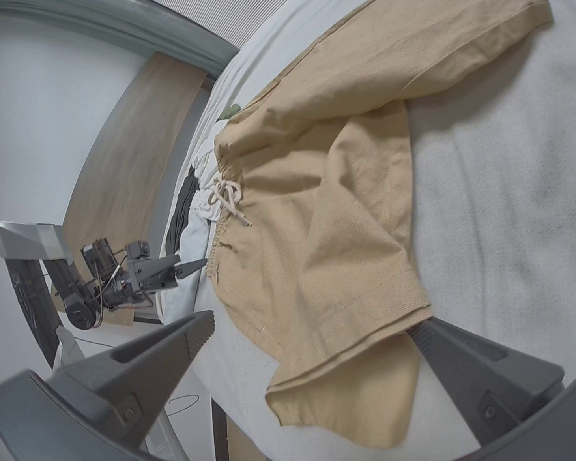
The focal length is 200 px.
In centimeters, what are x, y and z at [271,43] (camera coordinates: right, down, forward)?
(-5.9, -52.5, 43.9)

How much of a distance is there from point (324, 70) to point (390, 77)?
13.9cm

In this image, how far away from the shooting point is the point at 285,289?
195 mm

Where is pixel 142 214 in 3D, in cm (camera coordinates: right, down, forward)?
(-67.5, -6.1, 83.4)

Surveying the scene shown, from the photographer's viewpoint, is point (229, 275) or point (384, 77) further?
point (229, 275)

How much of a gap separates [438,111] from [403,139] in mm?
35

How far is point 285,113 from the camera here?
0.173m

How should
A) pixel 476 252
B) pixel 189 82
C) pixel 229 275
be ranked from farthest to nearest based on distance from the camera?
pixel 189 82, pixel 229 275, pixel 476 252

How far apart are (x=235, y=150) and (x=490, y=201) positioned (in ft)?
0.933

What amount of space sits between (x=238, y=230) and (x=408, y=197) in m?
0.240

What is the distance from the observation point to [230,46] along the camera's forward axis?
3.048 feet

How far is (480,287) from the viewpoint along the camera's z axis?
0.076 metres

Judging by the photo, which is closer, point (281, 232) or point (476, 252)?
point (476, 252)

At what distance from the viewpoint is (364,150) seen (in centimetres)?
13.2

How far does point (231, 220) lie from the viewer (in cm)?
31.5

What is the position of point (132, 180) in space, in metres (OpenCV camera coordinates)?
(-0.742, -0.217, 0.823)

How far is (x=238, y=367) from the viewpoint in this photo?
23.7 centimetres

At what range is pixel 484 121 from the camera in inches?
3.07

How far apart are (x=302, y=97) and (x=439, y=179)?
0.128 m

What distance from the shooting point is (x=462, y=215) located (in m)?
0.089

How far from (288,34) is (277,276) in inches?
21.43

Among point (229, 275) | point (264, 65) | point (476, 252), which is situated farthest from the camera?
point (264, 65)

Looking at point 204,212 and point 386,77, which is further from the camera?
point 204,212
